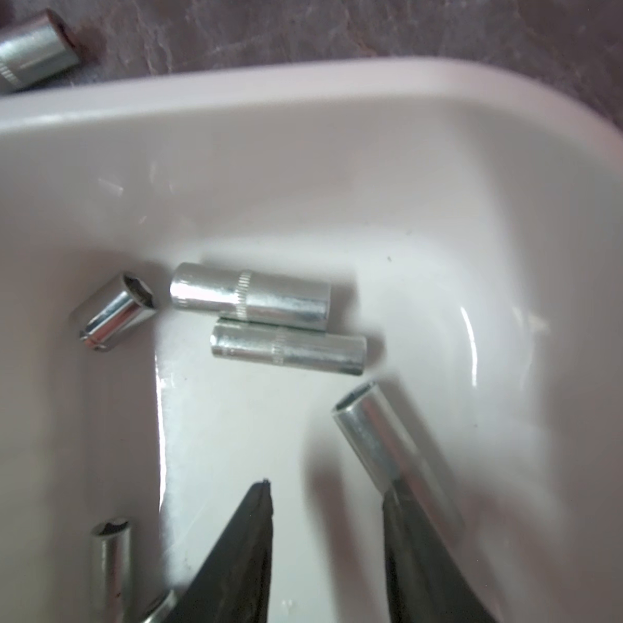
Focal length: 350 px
Q1. If the image is cropped to the columns between its right edge and the longer silver socket at [244, 295]'s center, is the short shiny socket at [119, 306]'s center inside the crop?
A1. no

Q2. Which side of the frame, right or left, would you cut away to lose the longer silver socket at [244, 295] while keeping the short shiny socket at [119, 306]?
A2. right

